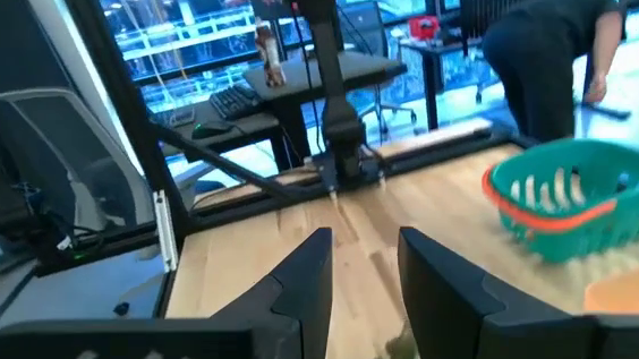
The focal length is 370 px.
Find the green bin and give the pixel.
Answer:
[582, 196]

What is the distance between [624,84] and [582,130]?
113.3 centimetres

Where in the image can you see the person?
(548, 54)

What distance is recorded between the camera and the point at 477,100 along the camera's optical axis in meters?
3.639

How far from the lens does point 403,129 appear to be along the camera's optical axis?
3.369 m

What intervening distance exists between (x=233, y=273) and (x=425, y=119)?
3.157 metres

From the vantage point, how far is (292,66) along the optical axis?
142.6 centimetres

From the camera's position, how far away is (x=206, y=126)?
45.58 inches

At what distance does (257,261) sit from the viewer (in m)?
0.622

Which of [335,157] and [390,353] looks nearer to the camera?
[390,353]

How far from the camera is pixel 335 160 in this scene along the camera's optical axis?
0.764 metres

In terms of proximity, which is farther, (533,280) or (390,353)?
(533,280)

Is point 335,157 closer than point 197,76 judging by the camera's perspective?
Yes

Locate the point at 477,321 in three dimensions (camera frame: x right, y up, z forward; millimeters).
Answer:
(26, -23, 59)

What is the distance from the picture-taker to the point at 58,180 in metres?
1.817

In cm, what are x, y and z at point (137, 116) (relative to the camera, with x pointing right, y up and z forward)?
(-31.6, 11.0, 64.8)

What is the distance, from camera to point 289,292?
0.066 meters

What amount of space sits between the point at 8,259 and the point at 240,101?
2656mm

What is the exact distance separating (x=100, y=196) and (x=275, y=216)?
1.162 meters
